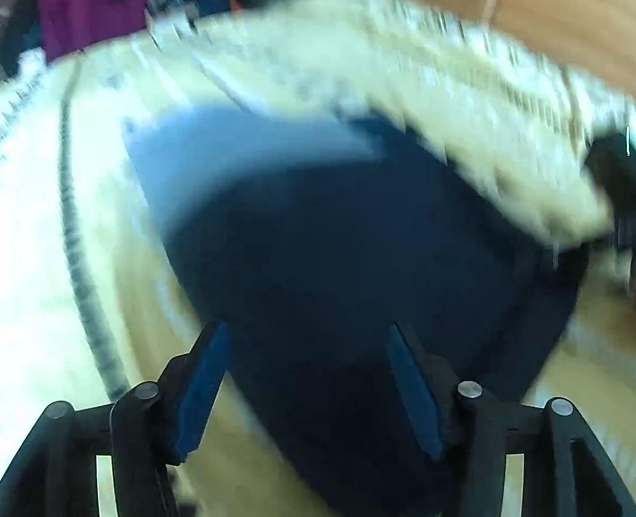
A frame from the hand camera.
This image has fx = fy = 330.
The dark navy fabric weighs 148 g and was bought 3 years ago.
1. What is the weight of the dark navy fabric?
148 g
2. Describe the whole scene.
A dark navy piece of fabric with a pale blue-grey section lies on a cream and yellowish patterned cover. Some purple fabric is at the top left, and a brown surface shows at the top right. The picture is blurry, and black mechanical parts show at the bottom and on the right.
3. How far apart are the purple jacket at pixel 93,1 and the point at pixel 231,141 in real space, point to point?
123.2 cm
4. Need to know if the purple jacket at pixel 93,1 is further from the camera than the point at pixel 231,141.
yes
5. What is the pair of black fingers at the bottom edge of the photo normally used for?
They are used for gripping and picking up objects.
